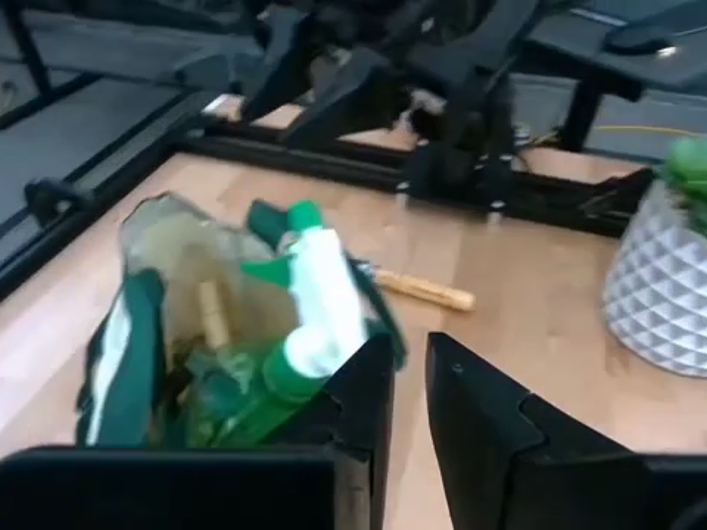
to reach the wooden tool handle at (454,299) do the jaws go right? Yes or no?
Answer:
yes
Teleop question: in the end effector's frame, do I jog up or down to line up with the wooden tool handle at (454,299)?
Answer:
down
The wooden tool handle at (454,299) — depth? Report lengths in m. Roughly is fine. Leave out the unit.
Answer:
0.43
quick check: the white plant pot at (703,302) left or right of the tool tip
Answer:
right
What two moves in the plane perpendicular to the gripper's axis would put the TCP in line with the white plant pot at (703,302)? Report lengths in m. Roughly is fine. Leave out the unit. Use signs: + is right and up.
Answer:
(0.23, -0.08)
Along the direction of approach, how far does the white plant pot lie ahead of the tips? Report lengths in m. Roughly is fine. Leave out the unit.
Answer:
0.21
